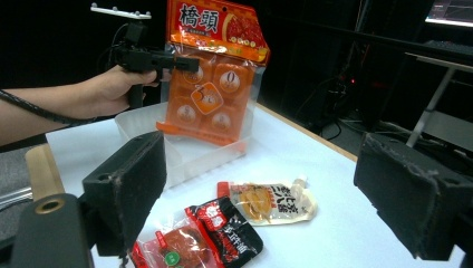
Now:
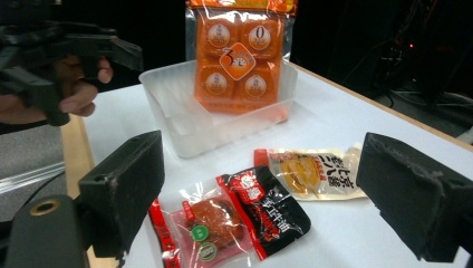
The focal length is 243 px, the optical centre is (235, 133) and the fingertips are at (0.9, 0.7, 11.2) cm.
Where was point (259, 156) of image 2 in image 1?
[221, 188]
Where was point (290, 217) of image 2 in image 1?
[246, 240]
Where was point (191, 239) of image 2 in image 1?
[164, 264]
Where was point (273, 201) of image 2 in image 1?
[233, 227]
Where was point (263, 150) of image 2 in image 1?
[225, 182]
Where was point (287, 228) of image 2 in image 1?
[244, 249]
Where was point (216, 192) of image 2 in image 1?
[185, 222]
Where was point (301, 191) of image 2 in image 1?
[257, 217]
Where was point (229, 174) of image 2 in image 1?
[196, 205]
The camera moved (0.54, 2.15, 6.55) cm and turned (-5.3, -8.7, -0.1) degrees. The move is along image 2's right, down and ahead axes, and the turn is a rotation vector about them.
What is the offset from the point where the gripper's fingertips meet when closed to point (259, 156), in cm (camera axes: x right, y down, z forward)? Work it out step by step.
Match in image 1: (221, 188)
Lens distortion: small
With the camera's turn undone = (221, 188) rotated by (5.3, 8.7, 0.1) degrees = (258, 165)
Parallax in y = 165 − 156 = 9 px, too small to triangulate
Depth by eye ≈ 34.8 cm
Right of the camera = (x − centre x) × depth ÷ focal length = (259 − 235) × 34.8 ÷ 243 = 3.4 cm
Down from the camera = (y − centre y) × depth ÷ focal length = (156 − 133) × 34.8 ÷ 243 = 3.3 cm
Offset = (right, down, depth) − fingertips = (3.4, 3.3, 34.8) − (0.9, 0.7, 11.2) = (2.5, 2.6, 23.6) cm
Between the fingers? no
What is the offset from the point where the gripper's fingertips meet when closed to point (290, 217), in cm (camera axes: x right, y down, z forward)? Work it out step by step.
Match in image 1: (246, 240)
Lens distortion: small
With the camera's turn undone = (246, 240) rotated by (5.3, 8.7, 0.1) degrees = (282, 216)
Parallax in x = 282 − 290 = -8 px, too small to triangulate
Depth by eye ≈ 26.2 cm
Right of the camera = (x − centre x) × depth ÷ focal length = (290 − 235) × 26.2 ÷ 243 = 5.9 cm
Down from the camera = (y − centre y) × depth ÷ focal length = (217 − 133) × 26.2 ÷ 243 = 9.1 cm
Offset = (right, down, depth) − fingertips = (5.9, 9.1, 26.2) − (0.9, 0.7, 11.2) = (5.0, 8.4, 15.0) cm
Between the fingers? no
